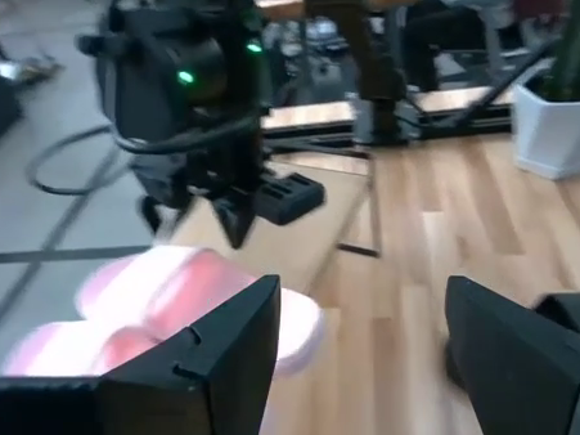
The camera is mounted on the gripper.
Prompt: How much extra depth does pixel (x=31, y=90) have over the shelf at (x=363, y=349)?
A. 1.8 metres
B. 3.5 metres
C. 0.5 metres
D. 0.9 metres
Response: B

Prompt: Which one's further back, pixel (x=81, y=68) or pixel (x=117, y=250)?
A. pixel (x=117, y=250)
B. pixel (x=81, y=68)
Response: B

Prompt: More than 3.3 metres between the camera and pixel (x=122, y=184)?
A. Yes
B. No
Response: B

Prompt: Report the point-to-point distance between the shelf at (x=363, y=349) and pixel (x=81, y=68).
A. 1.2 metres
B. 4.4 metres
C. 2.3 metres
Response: B

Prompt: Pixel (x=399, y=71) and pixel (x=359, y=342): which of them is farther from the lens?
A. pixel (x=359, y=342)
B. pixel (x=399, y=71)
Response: B

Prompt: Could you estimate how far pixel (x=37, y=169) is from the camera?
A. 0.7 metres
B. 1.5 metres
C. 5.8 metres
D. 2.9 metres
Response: D

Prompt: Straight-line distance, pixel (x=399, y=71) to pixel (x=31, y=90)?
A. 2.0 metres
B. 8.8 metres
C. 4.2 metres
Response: C

